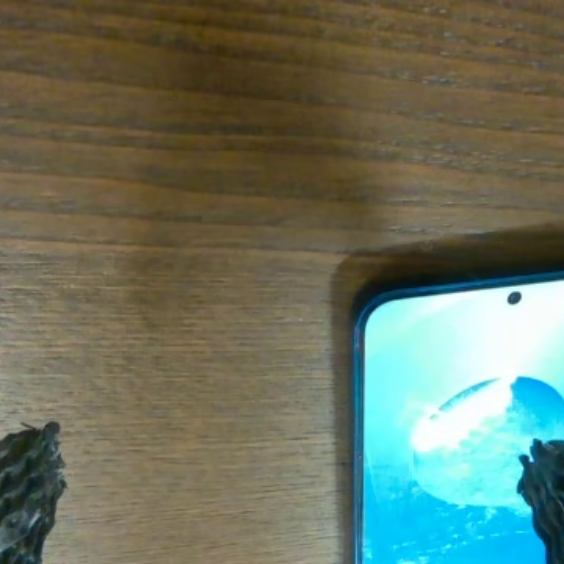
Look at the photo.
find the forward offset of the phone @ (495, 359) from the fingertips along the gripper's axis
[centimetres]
~3.3 cm
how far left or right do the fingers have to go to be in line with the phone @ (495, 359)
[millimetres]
right 48 mm
